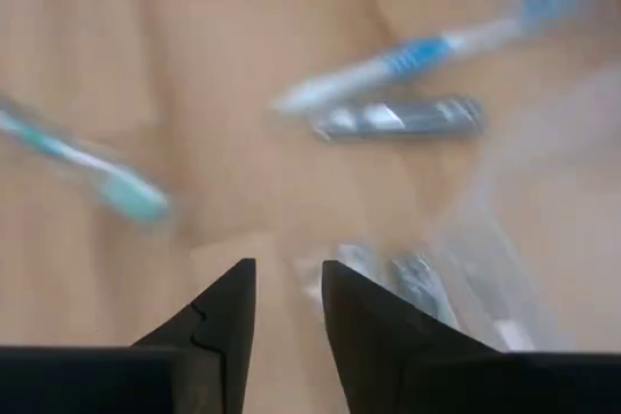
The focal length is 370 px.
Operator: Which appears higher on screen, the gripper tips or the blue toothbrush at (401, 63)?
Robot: The blue toothbrush at (401, 63).
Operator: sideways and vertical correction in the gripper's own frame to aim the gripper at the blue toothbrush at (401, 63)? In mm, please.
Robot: Right 63 millimeters / up 59 millimeters.
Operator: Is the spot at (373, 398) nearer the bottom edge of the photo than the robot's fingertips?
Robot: Yes.
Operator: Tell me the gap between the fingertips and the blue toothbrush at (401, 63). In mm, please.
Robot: Around 142 millimeters.
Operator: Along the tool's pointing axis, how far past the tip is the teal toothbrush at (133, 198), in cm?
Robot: Around 9.5 centimeters.
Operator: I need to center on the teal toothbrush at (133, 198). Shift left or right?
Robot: Left.
